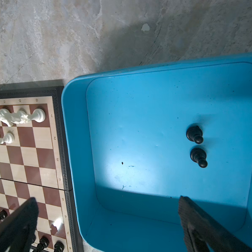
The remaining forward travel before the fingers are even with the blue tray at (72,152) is 6.1 cm.
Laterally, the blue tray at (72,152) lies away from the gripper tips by 3.5 cm to the left.
